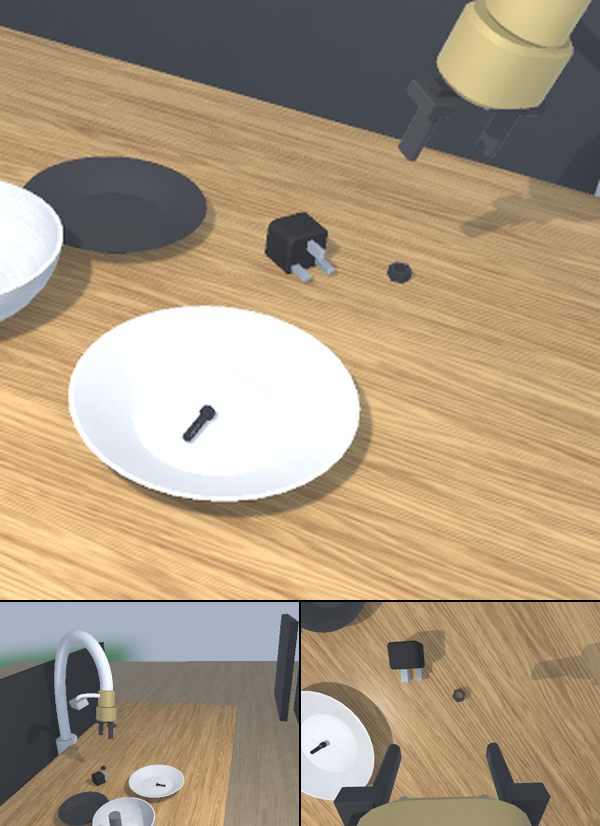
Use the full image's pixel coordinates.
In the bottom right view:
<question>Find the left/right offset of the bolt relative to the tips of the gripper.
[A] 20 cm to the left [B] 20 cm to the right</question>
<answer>A</answer>
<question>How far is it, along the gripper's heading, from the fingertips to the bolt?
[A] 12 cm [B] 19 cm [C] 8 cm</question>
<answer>A</answer>
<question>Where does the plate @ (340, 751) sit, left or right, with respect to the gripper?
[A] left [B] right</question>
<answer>A</answer>
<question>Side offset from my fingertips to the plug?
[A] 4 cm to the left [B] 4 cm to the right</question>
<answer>A</answer>
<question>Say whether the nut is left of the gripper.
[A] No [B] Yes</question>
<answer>A</answer>
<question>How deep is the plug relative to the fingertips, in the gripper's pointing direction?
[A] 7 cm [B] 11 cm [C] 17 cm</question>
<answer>B</answer>
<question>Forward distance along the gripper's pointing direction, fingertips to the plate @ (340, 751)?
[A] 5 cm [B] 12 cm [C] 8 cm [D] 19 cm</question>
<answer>B</answer>
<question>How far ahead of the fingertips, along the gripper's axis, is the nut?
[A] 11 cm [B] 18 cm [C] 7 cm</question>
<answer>A</answer>
